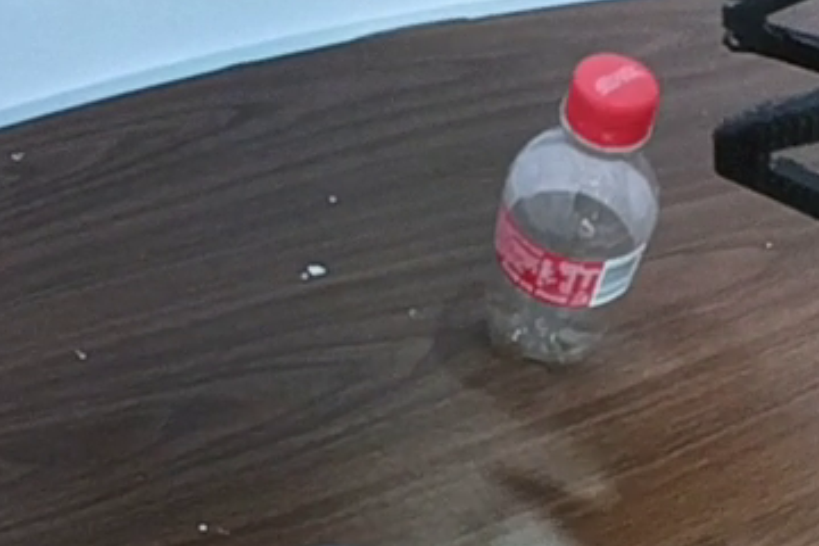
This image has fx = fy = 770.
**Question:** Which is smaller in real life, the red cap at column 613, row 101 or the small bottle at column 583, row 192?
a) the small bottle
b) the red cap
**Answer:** b

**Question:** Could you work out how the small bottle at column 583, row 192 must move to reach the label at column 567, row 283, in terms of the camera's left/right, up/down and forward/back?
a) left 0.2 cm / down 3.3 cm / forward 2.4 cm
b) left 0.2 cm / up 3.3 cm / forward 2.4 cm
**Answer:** a

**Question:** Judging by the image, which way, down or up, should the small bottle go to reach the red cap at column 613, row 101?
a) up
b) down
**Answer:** a

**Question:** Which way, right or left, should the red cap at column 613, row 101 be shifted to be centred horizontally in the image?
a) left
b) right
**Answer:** a

